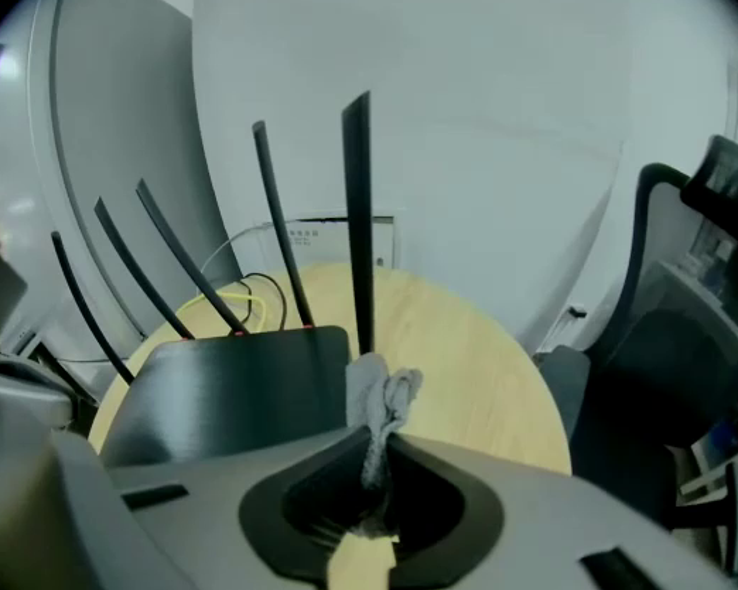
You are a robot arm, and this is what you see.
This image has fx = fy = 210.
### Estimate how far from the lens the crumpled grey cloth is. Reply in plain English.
Its depth is about 4.5 in.

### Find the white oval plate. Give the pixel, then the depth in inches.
This image doesn't seem to have a white oval plate in it.

